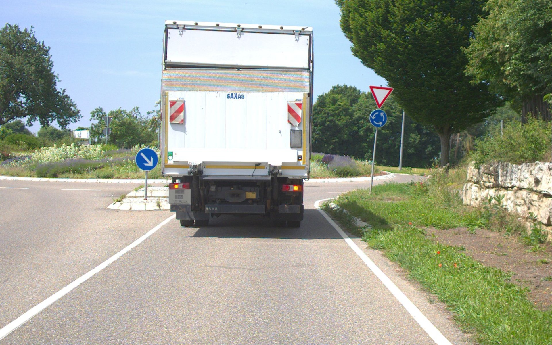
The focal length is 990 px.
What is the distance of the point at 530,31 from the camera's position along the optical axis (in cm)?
1968

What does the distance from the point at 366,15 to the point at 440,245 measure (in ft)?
63.8

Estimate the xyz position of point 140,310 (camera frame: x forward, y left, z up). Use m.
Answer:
(9.15, 1.24, -1.31)

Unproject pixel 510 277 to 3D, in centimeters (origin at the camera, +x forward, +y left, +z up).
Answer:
(1218, -292, -133)

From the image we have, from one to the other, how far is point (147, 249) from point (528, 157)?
767 cm

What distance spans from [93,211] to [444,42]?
13.9 m

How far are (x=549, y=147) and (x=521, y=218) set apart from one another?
1.36 meters

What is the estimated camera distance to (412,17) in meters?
32.0

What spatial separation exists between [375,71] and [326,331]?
82.7 feet

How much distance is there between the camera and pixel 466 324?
873cm

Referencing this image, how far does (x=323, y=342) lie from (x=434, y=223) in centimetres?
1149

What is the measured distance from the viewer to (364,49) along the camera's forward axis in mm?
34679

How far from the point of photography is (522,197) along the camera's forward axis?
1842 centimetres

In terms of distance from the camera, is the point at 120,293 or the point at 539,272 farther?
the point at 539,272

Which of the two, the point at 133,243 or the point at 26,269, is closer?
the point at 26,269

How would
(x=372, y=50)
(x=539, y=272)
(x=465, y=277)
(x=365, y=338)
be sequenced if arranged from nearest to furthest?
(x=365, y=338) → (x=465, y=277) → (x=539, y=272) → (x=372, y=50)

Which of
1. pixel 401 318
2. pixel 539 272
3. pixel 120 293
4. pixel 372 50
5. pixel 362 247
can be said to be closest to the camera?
pixel 401 318

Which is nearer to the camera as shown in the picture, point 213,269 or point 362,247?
point 213,269

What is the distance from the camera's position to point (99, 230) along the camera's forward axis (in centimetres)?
1810

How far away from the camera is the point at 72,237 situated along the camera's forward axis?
16.5m

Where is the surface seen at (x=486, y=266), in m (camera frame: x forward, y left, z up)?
(12.85, -2.77, -1.26)

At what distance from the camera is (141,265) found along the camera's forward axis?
41.9 ft

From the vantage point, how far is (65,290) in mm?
10376
